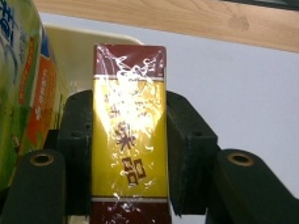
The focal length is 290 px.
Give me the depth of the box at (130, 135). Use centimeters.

9.1

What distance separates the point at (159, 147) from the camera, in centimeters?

9.3

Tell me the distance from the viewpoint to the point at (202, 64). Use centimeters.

30.8

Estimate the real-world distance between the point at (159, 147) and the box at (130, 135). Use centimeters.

1.0

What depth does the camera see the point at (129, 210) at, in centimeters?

8.7

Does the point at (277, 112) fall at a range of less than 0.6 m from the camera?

Yes.

